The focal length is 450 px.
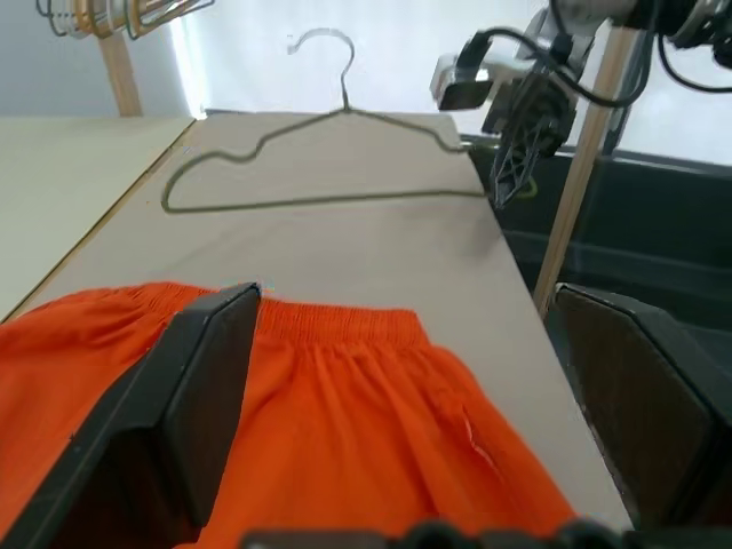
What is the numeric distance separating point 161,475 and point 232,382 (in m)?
0.02

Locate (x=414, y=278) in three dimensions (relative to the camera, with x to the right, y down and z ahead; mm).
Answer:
(38, 2, 355)

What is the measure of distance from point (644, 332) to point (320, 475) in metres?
0.17

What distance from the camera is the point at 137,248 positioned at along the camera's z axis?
15.67 inches

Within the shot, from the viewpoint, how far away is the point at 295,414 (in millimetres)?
241

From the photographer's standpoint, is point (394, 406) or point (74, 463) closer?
point (74, 463)

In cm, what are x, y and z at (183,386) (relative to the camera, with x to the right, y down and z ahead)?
(-2.6, 1.6, 6.4)

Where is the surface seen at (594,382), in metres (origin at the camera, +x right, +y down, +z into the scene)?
(0.045, 0.021, 0.088)

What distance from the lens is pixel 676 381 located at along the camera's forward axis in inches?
2.53

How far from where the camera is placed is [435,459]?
0.21 metres

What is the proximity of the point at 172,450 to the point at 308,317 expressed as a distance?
0.24 m

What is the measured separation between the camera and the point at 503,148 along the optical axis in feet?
1.19

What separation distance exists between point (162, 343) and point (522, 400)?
0.23 metres

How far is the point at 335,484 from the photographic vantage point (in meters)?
0.21

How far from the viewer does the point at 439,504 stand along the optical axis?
19.5 cm

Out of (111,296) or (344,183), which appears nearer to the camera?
(111,296)

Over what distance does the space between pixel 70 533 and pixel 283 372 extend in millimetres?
216

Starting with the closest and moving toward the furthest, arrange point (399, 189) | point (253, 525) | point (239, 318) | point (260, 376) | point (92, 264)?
1. point (239, 318)
2. point (253, 525)
3. point (260, 376)
4. point (92, 264)
5. point (399, 189)

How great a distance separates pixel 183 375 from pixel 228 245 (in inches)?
13.78

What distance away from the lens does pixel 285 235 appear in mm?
413

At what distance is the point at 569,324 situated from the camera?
0.10 metres

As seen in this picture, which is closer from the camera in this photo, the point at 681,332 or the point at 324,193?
the point at 681,332

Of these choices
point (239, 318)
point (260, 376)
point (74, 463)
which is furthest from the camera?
point (260, 376)
